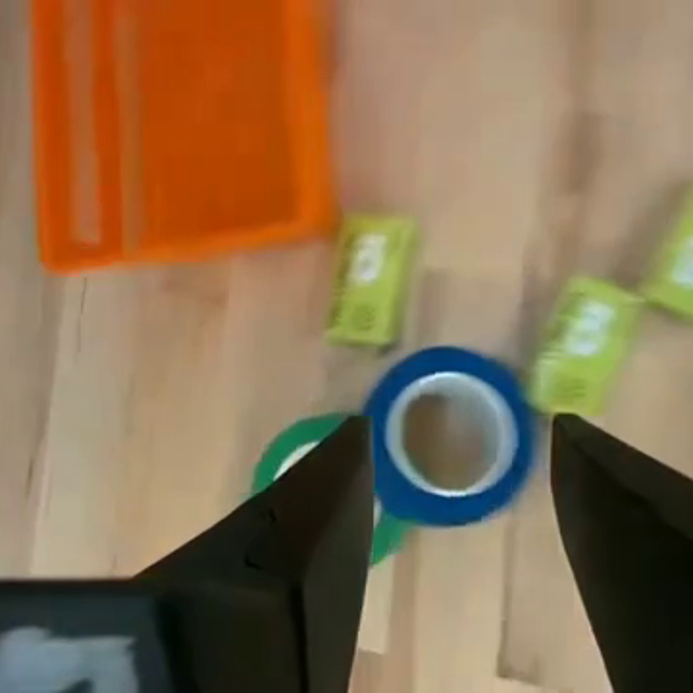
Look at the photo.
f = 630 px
- Say whether the small yellow-green box located at <376, 280> appears up or down from the blue tape roll located at <449, 437> in the image.
- up
- Does the small yellow-green box located at <376, 280> measure under 40 mm across? (Y/N)
- Y
